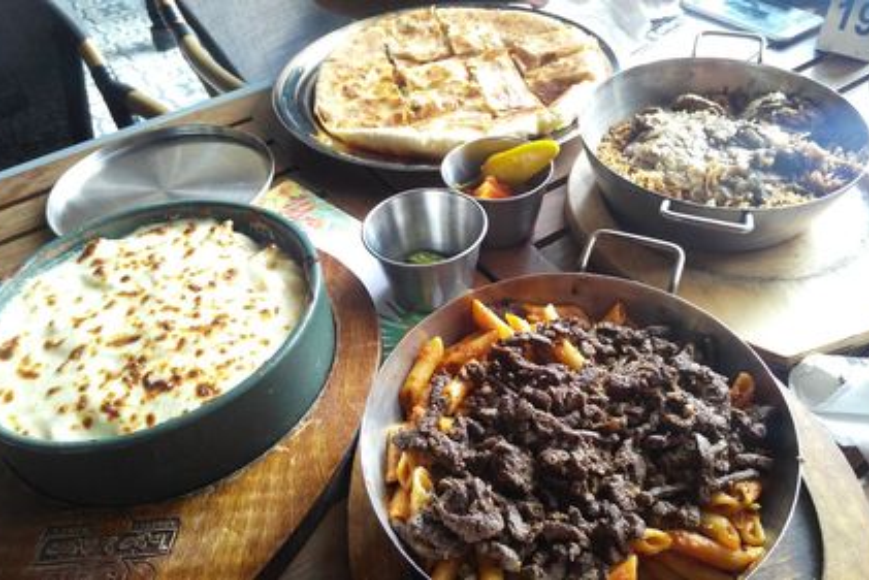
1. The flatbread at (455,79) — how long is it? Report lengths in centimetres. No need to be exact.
28 cm
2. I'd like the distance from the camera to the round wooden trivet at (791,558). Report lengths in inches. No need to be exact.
17 in
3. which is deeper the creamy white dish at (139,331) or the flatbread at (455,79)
the flatbread
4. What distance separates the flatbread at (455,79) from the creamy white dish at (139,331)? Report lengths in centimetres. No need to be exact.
43 cm
